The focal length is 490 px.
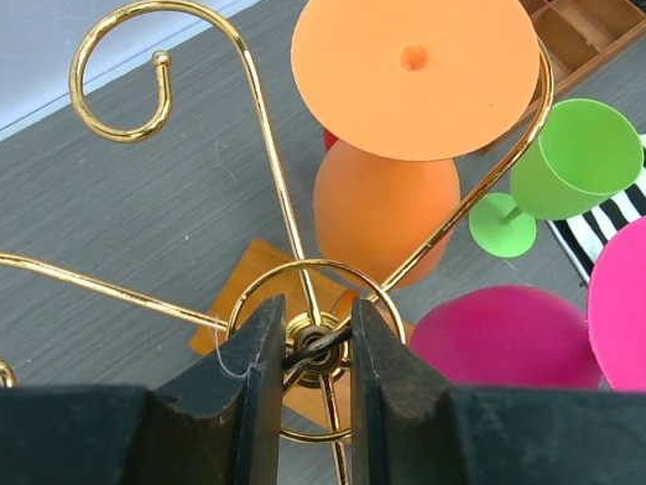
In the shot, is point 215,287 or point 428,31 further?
point 215,287

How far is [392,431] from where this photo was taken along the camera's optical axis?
0.06 meters

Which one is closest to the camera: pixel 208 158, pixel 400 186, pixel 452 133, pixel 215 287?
pixel 452 133

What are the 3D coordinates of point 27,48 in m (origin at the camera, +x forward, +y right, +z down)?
(0.487, -0.298, -0.196)

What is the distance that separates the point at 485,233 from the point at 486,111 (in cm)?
39.7

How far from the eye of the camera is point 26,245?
48.1 cm

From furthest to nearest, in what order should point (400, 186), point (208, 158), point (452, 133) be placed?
point (208, 158) → point (400, 186) → point (452, 133)

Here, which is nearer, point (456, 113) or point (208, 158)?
point (456, 113)

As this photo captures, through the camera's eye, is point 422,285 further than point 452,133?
Yes

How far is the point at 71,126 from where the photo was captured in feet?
1.73

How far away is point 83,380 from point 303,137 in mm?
331

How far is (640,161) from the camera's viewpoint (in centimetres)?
36.8

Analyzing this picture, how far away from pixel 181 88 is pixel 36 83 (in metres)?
0.15

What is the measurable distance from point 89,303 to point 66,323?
1.09 inches

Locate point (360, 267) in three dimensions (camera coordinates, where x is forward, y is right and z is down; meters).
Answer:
(0.253, 0.020, 0.013)

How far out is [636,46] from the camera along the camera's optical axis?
0.62m

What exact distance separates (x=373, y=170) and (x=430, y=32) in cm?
7.5

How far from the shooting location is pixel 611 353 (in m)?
0.14

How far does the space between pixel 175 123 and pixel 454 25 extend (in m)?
0.44

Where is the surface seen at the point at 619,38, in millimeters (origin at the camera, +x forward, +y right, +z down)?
(556, 340, -233)

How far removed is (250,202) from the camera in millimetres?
512

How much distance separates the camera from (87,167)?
51.3 centimetres

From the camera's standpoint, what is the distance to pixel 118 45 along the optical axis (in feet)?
1.81
